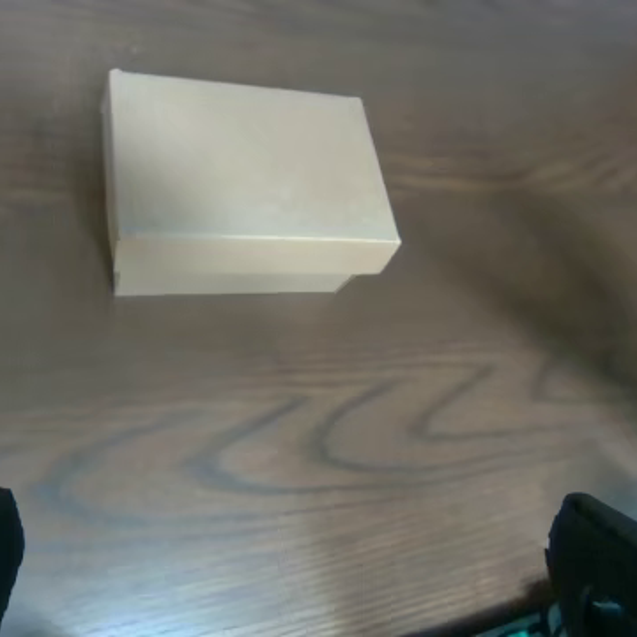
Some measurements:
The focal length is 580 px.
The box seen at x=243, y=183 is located 35.8 cm from the end effector's fingertips.
